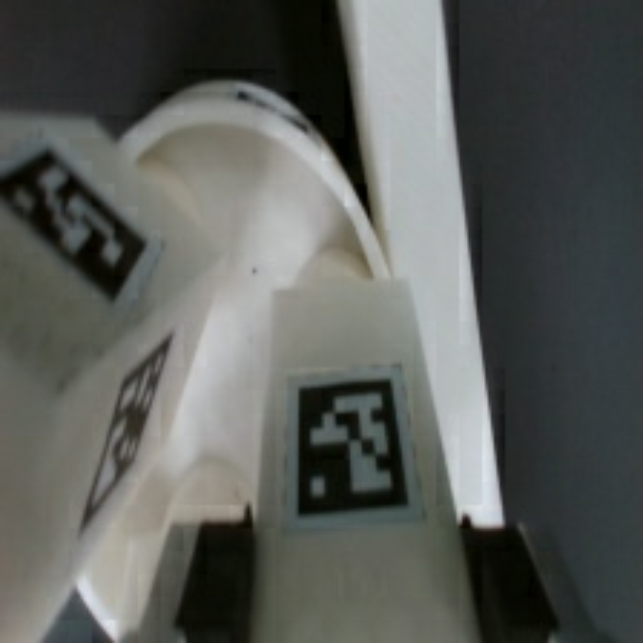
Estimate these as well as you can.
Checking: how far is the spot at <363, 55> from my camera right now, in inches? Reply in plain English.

The range from the camera to the spot at <363, 55> is 4.2 inches.

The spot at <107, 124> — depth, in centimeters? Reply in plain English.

The estimated depth of the spot at <107, 124> from the camera is 13.3 centimeters.

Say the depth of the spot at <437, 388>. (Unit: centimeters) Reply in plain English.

Measured from the camera, the spot at <437, 388> is 12.8 centimeters away.

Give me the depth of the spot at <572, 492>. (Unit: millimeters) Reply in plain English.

Relative to the camera, the spot at <572, 492> sits at a depth of 177 millimeters.

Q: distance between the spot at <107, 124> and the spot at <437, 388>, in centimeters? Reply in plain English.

The distance separating the spot at <107, 124> and the spot at <437, 388> is roughly 10.5 centimeters.

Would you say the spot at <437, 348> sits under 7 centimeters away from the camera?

No.

